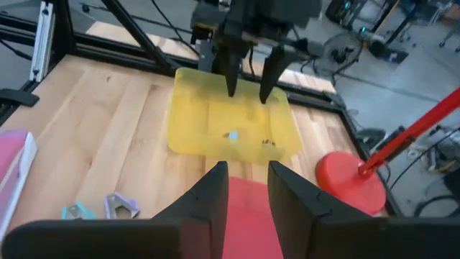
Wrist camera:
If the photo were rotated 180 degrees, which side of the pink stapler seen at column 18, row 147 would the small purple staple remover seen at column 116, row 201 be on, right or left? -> Left.
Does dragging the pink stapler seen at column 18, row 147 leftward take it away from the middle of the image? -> Yes.
